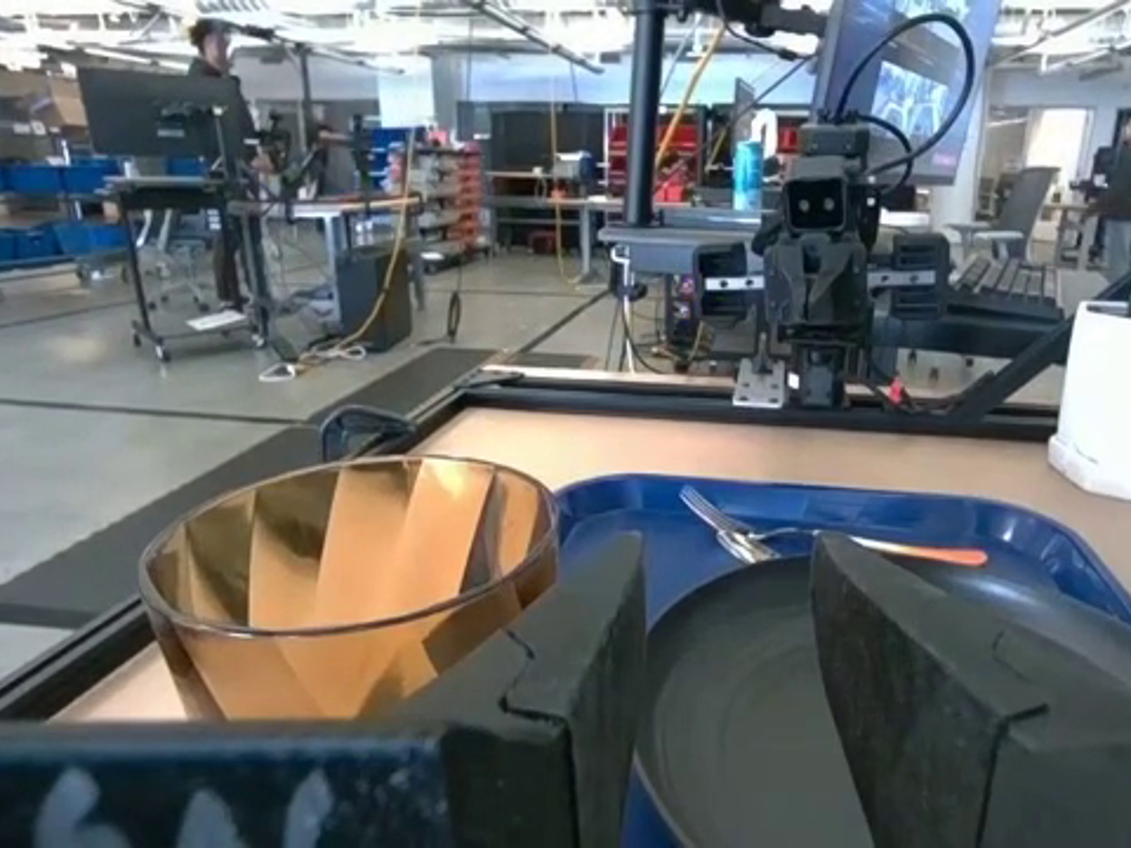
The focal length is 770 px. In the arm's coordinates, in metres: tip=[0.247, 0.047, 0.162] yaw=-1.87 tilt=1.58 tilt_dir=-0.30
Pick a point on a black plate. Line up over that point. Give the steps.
Black plate: pixel (741, 766)
Where the gripper would land: below the picture
Gap right in the picture ~ 0.023 m
Gap up in the picture ~ 0.137 m
Picture right, in the arm's axes = (cos(yaw), sin(yaw)) = (cos(-1.87), sin(-1.87)) = (-0.295, -0.956)
Picture up, in the arm's axes = (-sin(yaw), cos(yaw)) = (0.956, -0.295)
Move = gap right * picture right + gap up * picture up = 0.023 * (-0.295, -0.956) + 0.137 * (0.956, -0.295) = (0.124, -0.062) m
Target = tip + move = (0.247, 0.047) + (0.124, -0.062) = (0.371, -0.015) m
Distance to move = sqrt(0.124**2 + (-0.062)**2) = 0.139 m
Already lined up (within 0.02 m)? 0.139 >= 0.02, so no
